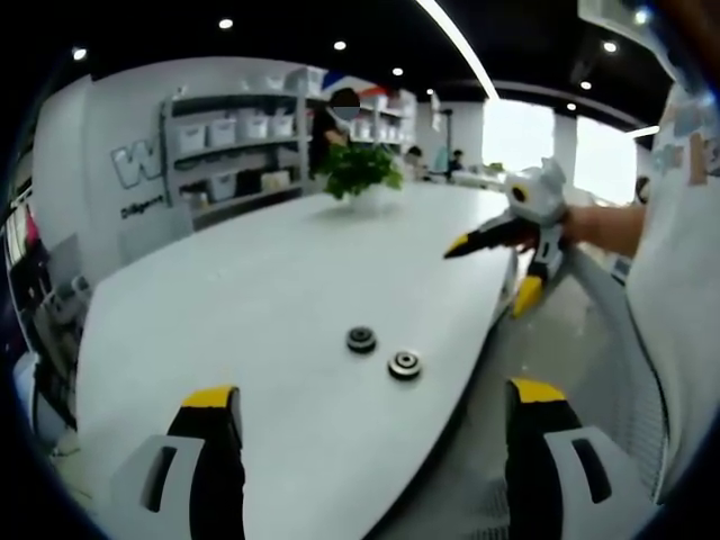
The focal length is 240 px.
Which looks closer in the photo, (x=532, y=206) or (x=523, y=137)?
(x=532, y=206)

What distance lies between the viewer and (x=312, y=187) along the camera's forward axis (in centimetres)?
235.7

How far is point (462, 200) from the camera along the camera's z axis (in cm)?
124.8

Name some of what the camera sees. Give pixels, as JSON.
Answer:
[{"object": "ceiling strip light", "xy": [456, 38]}]

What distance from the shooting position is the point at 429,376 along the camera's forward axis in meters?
0.287

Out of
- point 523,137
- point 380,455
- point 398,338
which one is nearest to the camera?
point 380,455

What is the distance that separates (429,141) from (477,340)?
5016 mm

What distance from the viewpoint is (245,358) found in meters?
0.311

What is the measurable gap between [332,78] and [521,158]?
12.671 ft

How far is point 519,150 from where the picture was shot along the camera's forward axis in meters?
3.654

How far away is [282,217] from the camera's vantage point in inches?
39.06

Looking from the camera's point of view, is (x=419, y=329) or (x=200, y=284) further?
(x=200, y=284)

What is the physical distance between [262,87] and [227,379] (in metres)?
2.650

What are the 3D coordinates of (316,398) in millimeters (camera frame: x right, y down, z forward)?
(-63, 150, 260)

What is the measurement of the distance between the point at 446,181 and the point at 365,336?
2.156 meters

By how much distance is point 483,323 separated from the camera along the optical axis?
14.48 inches

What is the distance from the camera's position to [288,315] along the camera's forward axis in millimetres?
404

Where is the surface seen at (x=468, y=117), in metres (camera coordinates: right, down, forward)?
(2.161, -3.408, 3.977)
